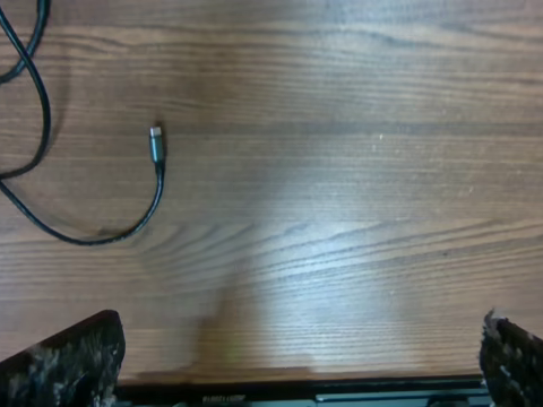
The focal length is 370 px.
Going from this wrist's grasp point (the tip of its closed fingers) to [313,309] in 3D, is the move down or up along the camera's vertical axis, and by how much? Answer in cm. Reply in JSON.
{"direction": "down", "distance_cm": 7.6}

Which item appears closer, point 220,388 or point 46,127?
point 46,127

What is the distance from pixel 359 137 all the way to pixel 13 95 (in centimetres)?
27.3

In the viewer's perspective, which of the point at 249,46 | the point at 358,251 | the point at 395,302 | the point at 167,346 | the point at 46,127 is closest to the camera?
the point at 249,46

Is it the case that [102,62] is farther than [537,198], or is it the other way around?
[537,198]

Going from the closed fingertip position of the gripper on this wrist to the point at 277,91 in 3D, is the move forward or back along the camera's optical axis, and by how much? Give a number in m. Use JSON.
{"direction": "forward", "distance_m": 0.193}

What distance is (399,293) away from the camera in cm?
36.3

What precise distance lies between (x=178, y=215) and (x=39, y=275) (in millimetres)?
157

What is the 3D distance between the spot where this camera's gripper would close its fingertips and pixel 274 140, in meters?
0.227

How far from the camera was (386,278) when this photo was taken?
0.357 m

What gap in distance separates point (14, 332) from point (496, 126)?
0.513m

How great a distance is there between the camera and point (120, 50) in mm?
284

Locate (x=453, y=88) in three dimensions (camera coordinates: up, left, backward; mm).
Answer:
(91, -144, -278)

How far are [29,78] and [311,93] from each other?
0.706 feet

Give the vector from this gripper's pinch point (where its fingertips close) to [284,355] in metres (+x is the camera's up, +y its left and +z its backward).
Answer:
(-0.135, -0.007, -0.313)

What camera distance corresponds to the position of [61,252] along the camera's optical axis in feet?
1.195

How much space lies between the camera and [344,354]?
40.3cm

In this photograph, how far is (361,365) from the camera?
1.344 ft

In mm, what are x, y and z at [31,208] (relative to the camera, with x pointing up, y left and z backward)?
(-5, 211, -345)

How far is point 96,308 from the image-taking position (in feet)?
1.282

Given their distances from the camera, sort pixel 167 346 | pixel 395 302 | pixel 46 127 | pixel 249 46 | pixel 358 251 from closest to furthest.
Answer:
pixel 249 46 → pixel 46 127 → pixel 358 251 → pixel 395 302 → pixel 167 346

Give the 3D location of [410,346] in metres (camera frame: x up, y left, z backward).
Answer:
(-0.160, -0.155, -0.394)

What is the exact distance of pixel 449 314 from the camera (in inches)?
14.67

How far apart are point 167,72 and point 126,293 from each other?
0.725ft

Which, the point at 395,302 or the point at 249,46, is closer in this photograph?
the point at 249,46

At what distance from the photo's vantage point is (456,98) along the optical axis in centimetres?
28.0

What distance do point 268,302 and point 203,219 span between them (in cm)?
11.0
